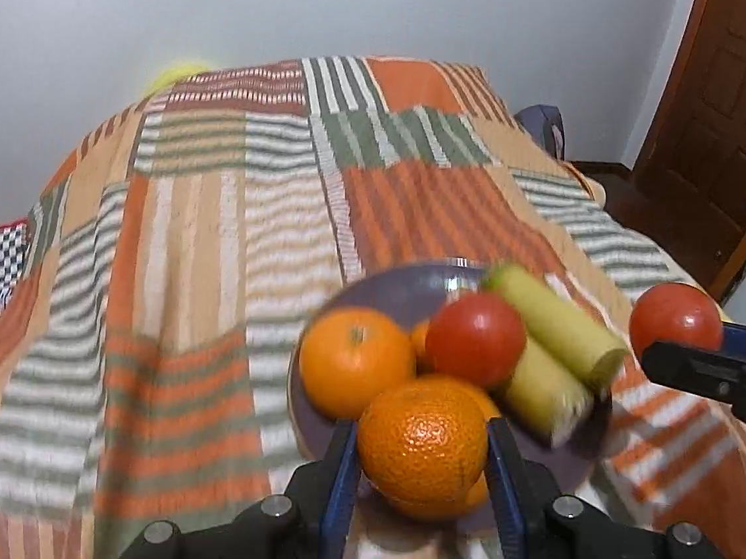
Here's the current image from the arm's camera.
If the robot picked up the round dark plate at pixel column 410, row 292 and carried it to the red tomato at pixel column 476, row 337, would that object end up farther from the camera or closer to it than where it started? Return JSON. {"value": "closer"}
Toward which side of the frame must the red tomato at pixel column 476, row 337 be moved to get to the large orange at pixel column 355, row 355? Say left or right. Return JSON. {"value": "left"}
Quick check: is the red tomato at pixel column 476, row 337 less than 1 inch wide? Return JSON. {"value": false}
